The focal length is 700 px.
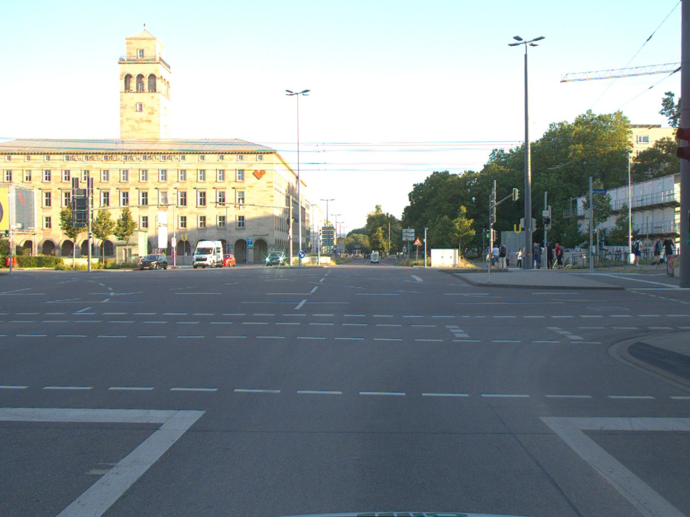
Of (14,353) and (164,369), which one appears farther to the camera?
(14,353)

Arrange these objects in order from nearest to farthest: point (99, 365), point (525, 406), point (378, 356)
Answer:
point (525, 406), point (99, 365), point (378, 356)

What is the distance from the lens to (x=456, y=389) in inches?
312

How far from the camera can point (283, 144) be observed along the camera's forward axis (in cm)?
3558

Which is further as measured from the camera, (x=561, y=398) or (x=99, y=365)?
(x=99, y=365)

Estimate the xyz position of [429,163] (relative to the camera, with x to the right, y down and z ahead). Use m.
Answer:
(4.42, -4.72, 36.11)

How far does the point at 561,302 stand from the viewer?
62.4 ft

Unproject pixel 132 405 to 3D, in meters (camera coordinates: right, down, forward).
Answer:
(-2.12, 1.39, 7.05)

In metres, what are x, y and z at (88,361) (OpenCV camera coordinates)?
(-3.51, 1.34, 9.71)

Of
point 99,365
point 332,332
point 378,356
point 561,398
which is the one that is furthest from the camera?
point 332,332

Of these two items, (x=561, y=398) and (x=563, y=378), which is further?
(x=563, y=378)

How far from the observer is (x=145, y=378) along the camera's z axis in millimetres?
8397

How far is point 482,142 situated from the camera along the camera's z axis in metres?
36.1

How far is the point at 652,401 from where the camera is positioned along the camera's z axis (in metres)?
7.34

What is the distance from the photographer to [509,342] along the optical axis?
11.8 m

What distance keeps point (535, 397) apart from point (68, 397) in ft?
16.3

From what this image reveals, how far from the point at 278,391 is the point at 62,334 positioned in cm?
649

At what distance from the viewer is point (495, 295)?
21773mm

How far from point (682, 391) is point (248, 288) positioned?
19.2 m

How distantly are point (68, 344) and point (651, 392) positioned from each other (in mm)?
8724

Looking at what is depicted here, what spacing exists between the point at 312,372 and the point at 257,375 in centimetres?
68

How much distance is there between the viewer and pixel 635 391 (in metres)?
7.89

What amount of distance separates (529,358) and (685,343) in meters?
3.50
